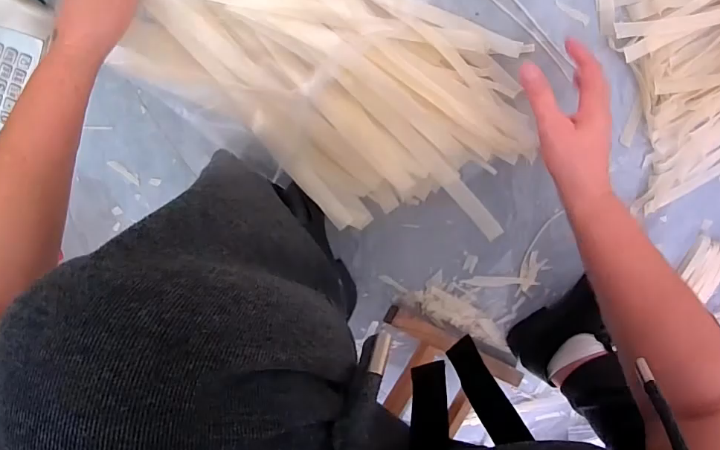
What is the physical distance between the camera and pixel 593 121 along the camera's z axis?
1.098 ft

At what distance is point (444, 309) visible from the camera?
2.013 ft

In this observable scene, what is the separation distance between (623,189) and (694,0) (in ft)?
0.84

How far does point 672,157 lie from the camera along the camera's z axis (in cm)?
49.0

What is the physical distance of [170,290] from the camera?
15.2 centimetres

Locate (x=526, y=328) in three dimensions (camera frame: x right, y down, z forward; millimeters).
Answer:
(251, 165, 654)

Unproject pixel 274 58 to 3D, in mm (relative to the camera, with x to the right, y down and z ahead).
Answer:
(-74, -139, 363)

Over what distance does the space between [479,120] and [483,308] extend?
0.31 meters

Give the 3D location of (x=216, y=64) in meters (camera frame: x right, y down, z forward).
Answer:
(-0.125, -0.136, 0.363)

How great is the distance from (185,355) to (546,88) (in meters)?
0.33

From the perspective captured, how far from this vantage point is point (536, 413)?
0.83 meters

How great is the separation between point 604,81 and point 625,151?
0.595 ft

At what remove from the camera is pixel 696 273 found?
59.3 centimetres

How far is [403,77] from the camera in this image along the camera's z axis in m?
0.38

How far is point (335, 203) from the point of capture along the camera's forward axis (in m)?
0.42

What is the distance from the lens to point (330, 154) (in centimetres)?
40.3
